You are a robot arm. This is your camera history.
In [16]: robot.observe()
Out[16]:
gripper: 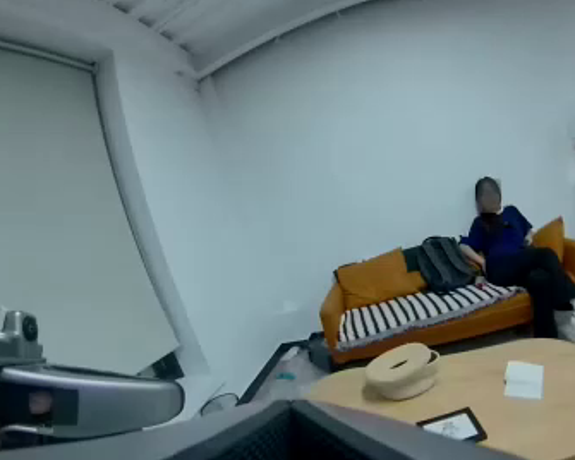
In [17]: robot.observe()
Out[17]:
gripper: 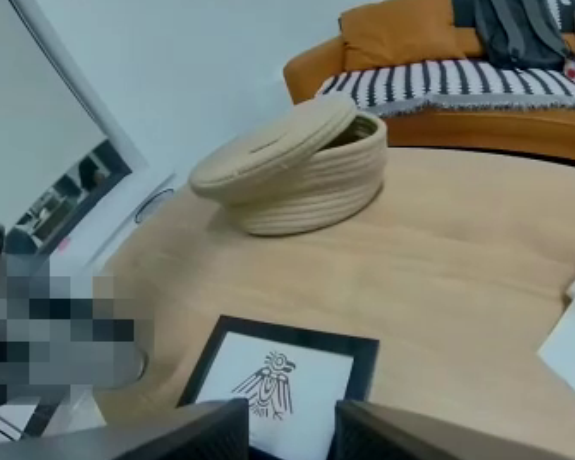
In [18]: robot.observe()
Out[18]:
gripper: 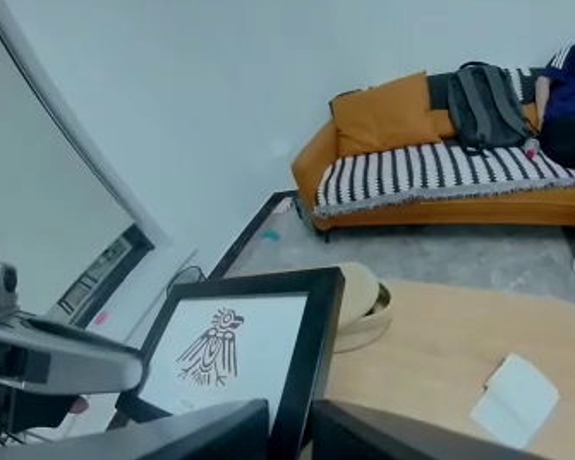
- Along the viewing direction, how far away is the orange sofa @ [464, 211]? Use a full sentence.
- The distance from the camera to the orange sofa @ [464, 211] is 3.0 ft.
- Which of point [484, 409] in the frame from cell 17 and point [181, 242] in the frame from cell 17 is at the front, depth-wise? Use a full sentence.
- Comparing point [484, 409] in the frame from cell 17 with point [181, 242] in the frame from cell 17, the nearer to the camera is point [484, 409] in the frame from cell 17.
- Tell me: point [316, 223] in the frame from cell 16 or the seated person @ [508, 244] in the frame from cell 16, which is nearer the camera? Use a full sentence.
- Of point [316, 223] in the frame from cell 16 and the seated person @ [508, 244] in the frame from cell 16, the lower depth value goes to the seated person @ [508, 244] in the frame from cell 16.
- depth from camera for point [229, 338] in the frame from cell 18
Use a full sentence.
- Measured from the camera, point [229, 338] in the frame from cell 18 is 0.4 ft away.
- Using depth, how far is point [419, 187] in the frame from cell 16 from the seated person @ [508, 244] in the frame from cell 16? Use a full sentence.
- The actual distance between point [419, 187] in the frame from cell 16 and the seated person @ [508, 244] in the frame from cell 16 is close to 2.4 ft.
